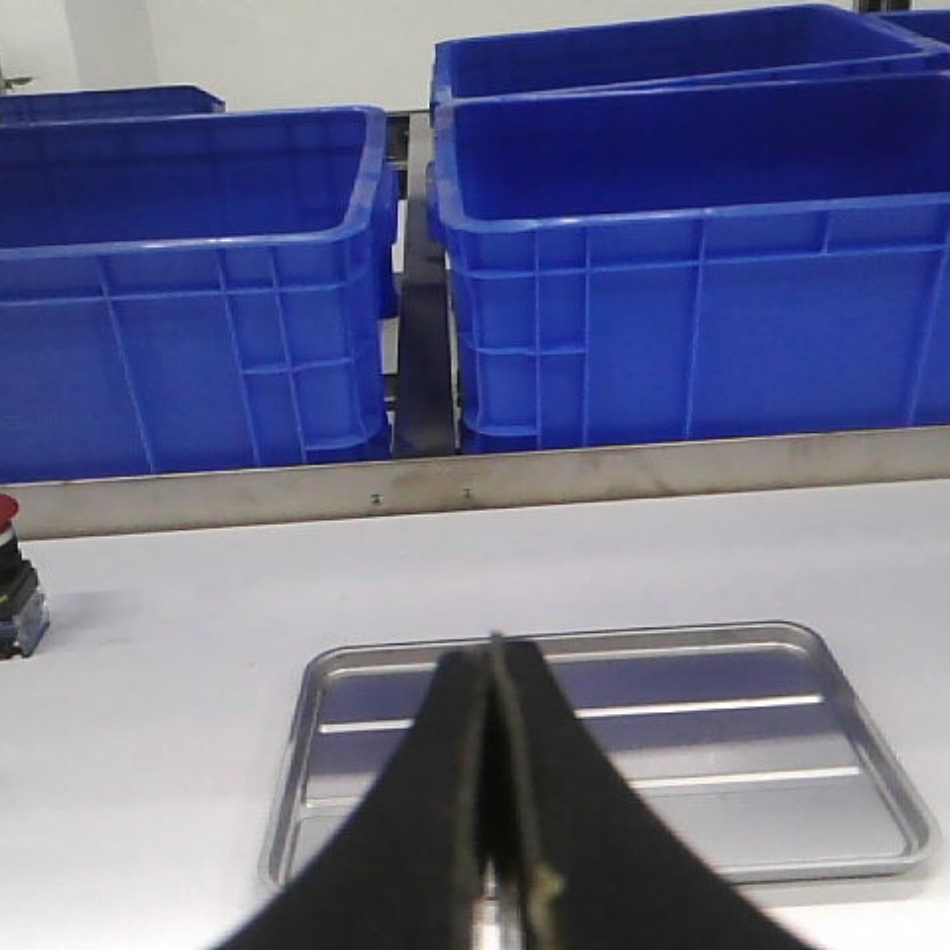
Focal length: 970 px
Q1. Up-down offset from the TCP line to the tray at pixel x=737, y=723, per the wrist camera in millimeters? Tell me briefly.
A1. Offset is 180mm down.

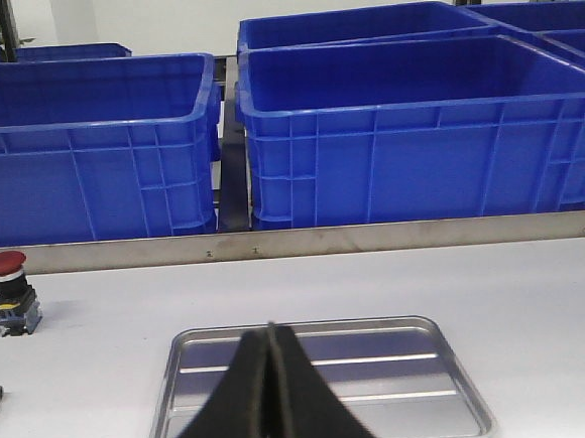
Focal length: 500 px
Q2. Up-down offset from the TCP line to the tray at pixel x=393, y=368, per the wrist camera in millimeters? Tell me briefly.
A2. Offset is 179mm down.

